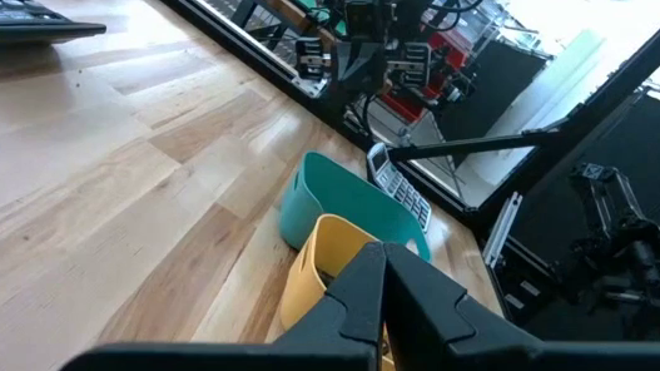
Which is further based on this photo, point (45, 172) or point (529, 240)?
point (529, 240)

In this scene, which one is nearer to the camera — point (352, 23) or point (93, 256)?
point (93, 256)

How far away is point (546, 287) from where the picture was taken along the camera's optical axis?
0.80 meters

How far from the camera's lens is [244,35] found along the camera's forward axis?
756mm

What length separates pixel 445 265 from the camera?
1.864ft

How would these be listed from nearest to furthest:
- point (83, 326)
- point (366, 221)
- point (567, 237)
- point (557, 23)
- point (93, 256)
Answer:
point (83, 326)
point (93, 256)
point (366, 221)
point (567, 237)
point (557, 23)

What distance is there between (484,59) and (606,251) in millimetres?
4203

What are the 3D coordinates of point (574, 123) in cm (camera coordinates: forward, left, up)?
(67.1, -41.8, 10.6)

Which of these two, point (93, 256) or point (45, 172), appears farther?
point (45, 172)

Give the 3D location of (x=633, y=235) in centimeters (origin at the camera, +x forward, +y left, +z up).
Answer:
(66.7, -52.3, -8.5)

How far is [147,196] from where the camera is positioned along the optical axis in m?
0.32

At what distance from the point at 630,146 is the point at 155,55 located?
1356 mm

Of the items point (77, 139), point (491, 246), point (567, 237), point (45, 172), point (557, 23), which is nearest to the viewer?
point (45, 172)

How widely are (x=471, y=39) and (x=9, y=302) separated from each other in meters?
4.84

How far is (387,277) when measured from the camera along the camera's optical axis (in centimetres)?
8.6

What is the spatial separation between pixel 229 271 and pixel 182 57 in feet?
1.23

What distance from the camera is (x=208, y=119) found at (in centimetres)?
47.4

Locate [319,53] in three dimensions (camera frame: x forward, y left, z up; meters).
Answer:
(0.570, 0.013, 0.184)

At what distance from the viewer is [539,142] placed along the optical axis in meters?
0.69

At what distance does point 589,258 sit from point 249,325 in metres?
0.75

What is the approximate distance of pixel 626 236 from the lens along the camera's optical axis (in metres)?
0.68

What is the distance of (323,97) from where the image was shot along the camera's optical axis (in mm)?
729

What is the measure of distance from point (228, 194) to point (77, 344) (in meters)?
0.19
